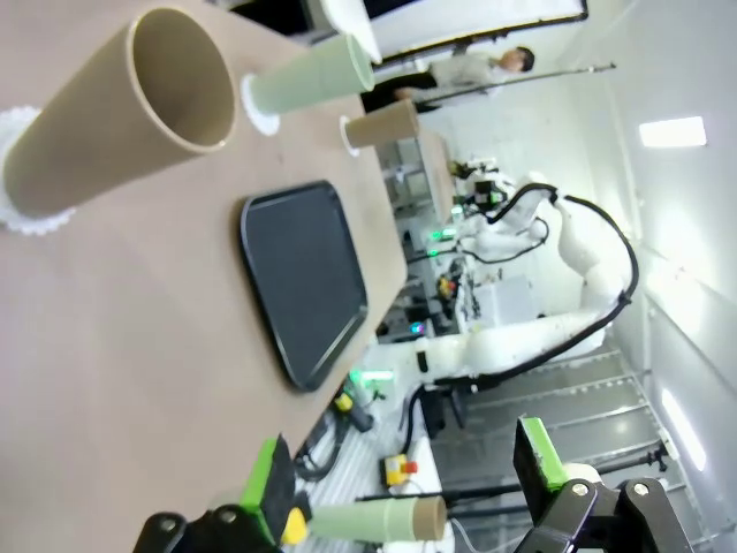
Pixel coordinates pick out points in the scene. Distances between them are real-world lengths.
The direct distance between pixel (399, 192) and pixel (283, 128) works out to 10 feet.
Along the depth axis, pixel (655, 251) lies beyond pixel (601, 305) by 8 feet.
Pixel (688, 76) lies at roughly 7 feet from the camera.
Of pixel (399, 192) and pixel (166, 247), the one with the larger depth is pixel (399, 192).
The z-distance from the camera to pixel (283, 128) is 2 feet.
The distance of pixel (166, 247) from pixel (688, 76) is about 11 feet.
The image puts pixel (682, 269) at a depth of 9 feet.
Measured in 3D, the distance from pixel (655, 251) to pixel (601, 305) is 10 feet.
